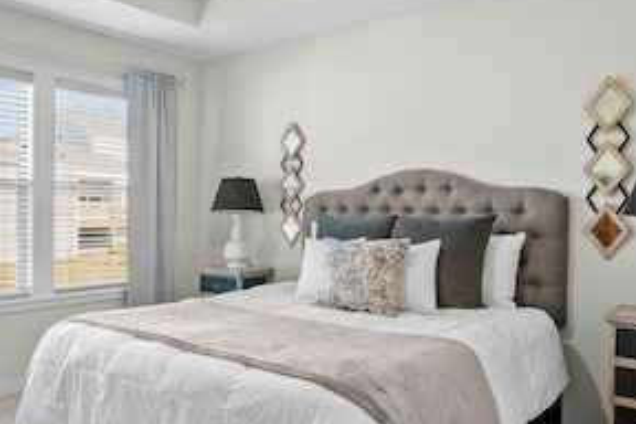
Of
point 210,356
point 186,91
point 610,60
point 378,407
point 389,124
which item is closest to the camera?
point 378,407

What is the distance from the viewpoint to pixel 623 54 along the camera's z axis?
3.47 metres

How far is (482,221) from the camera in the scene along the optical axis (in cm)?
355

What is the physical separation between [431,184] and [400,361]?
6.35ft

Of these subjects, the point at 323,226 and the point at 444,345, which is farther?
the point at 323,226

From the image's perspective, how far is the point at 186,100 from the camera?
5.12 meters

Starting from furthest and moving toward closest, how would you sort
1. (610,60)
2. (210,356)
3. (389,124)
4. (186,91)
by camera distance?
(186,91), (389,124), (610,60), (210,356)

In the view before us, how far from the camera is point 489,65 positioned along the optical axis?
3856 millimetres

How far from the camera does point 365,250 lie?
3.37 metres

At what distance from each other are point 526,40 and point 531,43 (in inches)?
1.1

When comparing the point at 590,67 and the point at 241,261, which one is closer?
the point at 590,67

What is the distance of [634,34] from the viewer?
3.44 meters

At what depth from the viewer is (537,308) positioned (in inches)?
140

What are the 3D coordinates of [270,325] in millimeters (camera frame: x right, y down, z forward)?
(-226, 503, 2809)

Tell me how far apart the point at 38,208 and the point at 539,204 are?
10.1ft

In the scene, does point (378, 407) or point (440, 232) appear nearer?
point (378, 407)

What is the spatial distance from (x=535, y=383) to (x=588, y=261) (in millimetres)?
868

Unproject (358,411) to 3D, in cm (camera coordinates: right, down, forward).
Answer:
(10, 58, 187)

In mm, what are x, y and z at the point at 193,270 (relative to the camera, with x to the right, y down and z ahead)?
(-1052, 484, 5146)

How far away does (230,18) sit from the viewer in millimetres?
4170

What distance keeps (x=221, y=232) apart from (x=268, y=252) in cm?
53

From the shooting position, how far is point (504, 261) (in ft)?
11.6

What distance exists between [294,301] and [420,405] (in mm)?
1571
